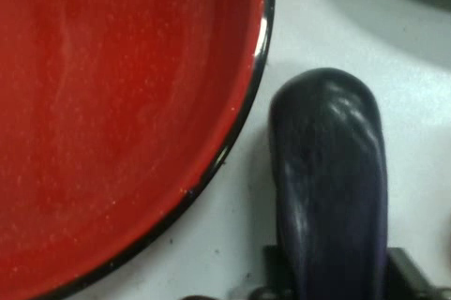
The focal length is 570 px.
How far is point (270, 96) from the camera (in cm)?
22.0
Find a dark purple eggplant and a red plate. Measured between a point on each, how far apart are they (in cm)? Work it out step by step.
Dark purple eggplant: pixel (326, 140), depth: about 16.2 cm
Red plate: pixel (101, 71), depth: about 22.4 cm
Gap in the image plane: about 8.5 cm
Depth gap = 22.4 - 16.2 = 6.2 cm
Distance = sqrt(gap in the image plane^2 + depth gap^2) = sqrt(8.5^2 + 6.2^2) = 10.5 cm
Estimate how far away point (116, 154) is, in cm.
21.9
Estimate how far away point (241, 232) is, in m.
0.211
